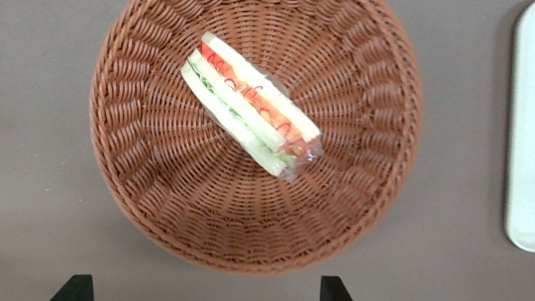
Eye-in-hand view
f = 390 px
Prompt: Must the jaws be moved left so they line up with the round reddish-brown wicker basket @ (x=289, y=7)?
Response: No

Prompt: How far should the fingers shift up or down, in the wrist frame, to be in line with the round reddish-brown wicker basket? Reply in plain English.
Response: Approximately 16 cm up.

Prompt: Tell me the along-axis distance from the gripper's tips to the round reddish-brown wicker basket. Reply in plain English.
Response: 22 cm more.

